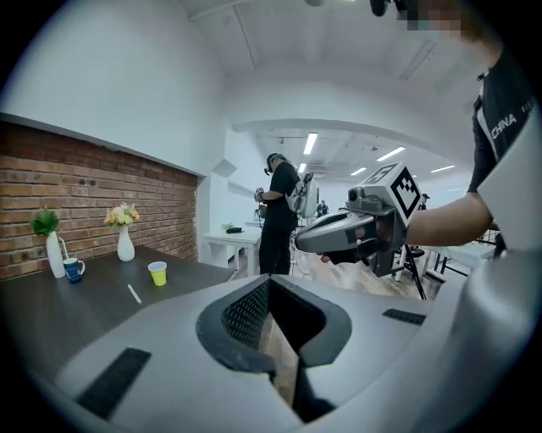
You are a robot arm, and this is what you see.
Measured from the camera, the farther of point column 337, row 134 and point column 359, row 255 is point column 337, row 134.
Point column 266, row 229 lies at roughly 1.16 m from the camera.
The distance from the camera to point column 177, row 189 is 1.11 m.
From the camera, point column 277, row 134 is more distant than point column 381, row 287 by 1.66 m.
